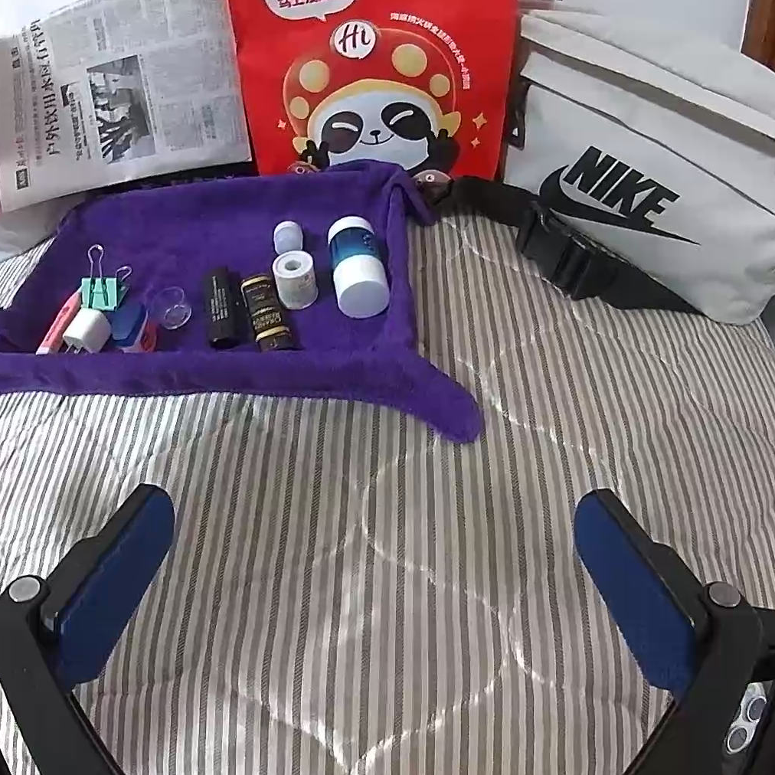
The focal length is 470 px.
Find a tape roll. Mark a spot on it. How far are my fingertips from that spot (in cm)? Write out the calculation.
Where the fingertips would meet: pixel (378, 484), depth: about 12.9 cm
Tape roll: pixel (295, 267), depth: about 32.9 cm
Ahead = object depth - fingertip depth = 32.9 - 12.9 = 20.0 cm
Right of the fingertips: about -5.8 cm
Down from the fingertips: about -9.8 cm
Distance = sqrt(ahead^2 + right^2 + down^2) = sqrt(20.0^2 + (-5.8)^2 + (-9.8)^2) = 23.0 cm
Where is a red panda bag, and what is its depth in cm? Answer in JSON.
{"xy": [375, 18], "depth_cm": 30.0}
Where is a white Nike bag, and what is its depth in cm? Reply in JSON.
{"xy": [669, 146], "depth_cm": 26.7}
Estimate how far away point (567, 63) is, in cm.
29.6
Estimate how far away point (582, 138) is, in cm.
31.7
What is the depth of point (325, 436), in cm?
27.5
